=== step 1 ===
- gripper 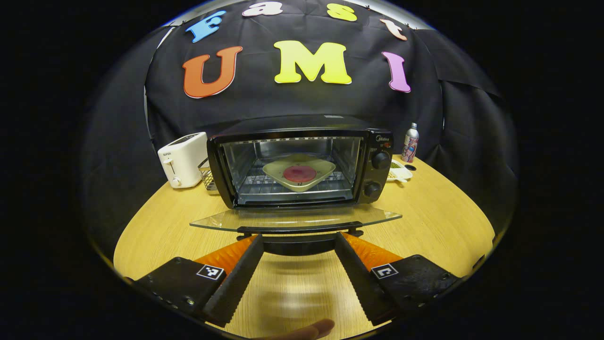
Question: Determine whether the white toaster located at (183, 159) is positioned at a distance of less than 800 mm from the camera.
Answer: yes

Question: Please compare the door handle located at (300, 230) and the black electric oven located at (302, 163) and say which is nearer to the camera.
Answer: door handle

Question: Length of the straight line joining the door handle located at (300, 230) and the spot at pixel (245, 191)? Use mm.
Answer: 203

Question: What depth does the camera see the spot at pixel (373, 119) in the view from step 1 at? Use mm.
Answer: 607

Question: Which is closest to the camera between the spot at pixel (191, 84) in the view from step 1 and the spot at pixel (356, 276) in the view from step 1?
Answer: spot at pixel (356, 276) in the view from step 1

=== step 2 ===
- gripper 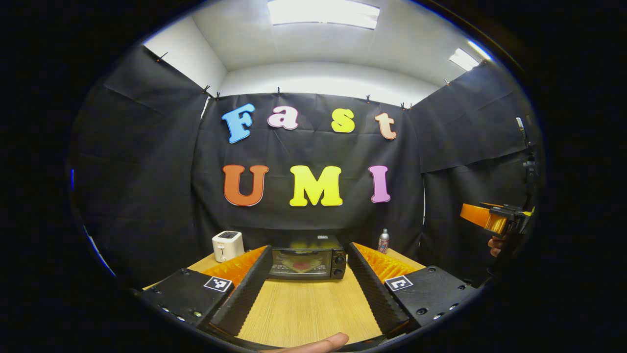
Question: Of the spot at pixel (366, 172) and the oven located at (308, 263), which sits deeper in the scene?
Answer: spot at pixel (366, 172)

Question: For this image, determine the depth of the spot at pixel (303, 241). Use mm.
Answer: 621

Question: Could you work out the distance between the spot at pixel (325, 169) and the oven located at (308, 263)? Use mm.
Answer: 668

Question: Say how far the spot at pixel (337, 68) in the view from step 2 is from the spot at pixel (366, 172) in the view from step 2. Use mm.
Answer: 1569

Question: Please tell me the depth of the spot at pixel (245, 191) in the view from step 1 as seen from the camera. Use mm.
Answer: 307

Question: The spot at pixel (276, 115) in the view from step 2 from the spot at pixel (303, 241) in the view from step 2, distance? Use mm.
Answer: 959

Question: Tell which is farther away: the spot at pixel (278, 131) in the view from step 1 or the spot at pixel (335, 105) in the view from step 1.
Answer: spot at pixel (335, 105) in the view from step 1

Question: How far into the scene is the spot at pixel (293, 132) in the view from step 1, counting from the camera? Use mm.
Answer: 216

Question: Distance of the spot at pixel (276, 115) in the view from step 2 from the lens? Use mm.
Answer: 1043

